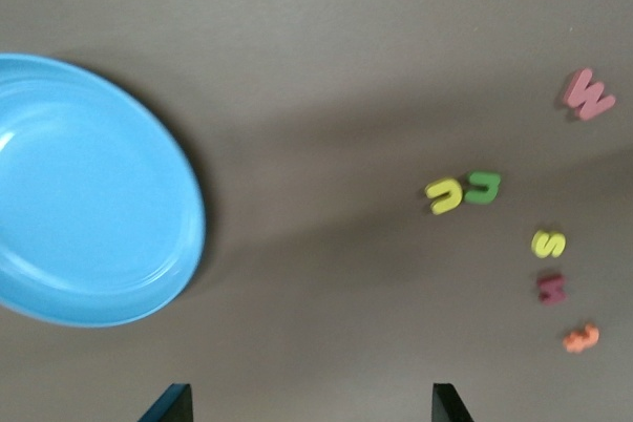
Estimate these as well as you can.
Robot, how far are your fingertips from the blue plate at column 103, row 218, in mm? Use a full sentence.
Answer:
The gap between the jaw tips and the blue plate at column 103, row 218 is about 231 millimetres.
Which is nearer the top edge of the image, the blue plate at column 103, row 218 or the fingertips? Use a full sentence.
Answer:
The blue plate at column 103, row 218 is nearer the top of the image than the fingertips.
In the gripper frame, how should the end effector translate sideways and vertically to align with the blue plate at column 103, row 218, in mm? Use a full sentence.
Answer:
It's 167 millimetres left and 65 millimetres up in the gripper's frame.
